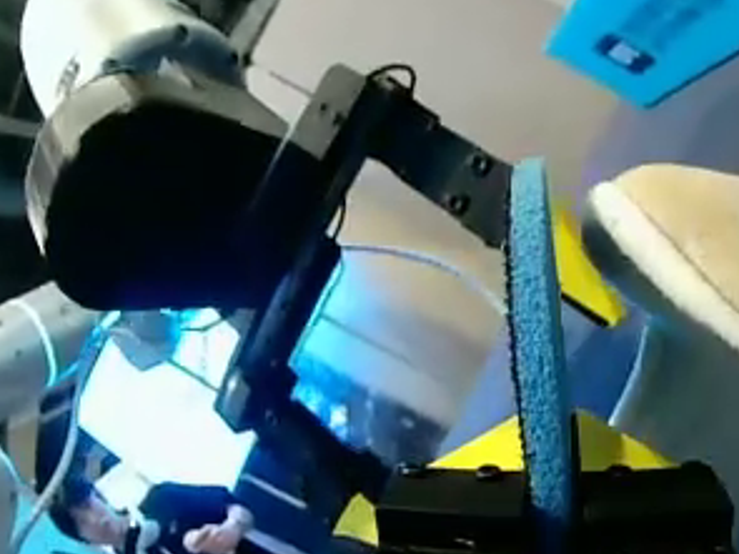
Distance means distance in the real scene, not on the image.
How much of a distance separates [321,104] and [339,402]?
2.086 meters

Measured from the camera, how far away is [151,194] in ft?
0.460

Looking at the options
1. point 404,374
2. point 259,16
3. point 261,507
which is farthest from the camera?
point 259,16

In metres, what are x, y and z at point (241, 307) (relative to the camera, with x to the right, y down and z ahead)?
(-0.046, 0.011, 0.184)

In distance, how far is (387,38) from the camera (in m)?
1.711

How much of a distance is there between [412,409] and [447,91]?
1259 millimetres

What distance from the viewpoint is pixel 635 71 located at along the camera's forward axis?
0.461 meters

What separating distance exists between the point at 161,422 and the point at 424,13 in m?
1.649

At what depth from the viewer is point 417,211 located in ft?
6.114

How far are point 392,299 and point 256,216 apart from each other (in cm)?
178.0

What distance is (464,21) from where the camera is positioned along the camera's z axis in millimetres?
1611

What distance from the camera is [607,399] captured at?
32.4 centimetres

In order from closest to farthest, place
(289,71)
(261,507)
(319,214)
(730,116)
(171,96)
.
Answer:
(171,96) < (319,214) < (730,116) < (261,507) < (289,71)

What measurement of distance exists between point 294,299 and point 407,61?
1.707 metres

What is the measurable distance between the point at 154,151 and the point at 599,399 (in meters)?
0.321

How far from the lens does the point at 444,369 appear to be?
200.3 cm

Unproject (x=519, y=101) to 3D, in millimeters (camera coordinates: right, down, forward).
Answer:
(486, -589, 1646)

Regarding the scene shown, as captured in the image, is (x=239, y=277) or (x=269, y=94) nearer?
(x=239, y=277)

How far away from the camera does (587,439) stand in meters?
0.095

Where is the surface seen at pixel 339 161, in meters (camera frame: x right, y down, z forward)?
(-0.010, -0.034, 0.160)

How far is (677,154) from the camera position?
1.240ft

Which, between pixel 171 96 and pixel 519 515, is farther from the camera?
pixel 171 96

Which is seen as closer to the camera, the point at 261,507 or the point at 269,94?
the point at 261,507
